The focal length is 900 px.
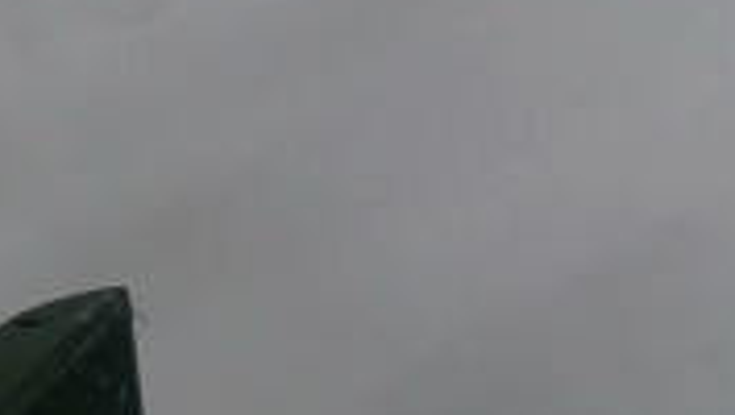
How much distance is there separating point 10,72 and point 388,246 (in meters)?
0.097

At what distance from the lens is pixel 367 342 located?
0.163 meters

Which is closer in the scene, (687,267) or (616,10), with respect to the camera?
(687,267)

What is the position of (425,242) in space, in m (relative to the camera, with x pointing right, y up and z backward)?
(0.011, -0.007, -0.169)

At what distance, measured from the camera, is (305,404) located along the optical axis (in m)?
0.161

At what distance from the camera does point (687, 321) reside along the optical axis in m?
0.152

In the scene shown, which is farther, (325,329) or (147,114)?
(147,114)

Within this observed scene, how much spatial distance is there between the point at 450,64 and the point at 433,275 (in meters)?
0.046

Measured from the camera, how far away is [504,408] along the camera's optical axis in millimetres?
153

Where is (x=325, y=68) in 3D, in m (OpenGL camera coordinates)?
(-0.008, 0.028, -0.190)

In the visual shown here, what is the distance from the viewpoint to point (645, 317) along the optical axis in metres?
0.154

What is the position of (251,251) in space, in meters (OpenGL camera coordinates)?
(-0.022, -0.009, -0.176)

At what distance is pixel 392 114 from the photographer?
0.182m

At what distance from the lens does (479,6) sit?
0.621 feet

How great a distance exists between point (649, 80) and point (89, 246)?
4.53 inches

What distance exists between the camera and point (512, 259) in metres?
0.164

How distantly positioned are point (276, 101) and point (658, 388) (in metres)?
0.095

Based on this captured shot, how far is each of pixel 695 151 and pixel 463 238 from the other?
4.6cm

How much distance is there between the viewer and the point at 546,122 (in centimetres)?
17.4

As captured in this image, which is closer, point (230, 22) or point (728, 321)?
point (728, 321)

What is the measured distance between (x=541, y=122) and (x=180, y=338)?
0.263 feet
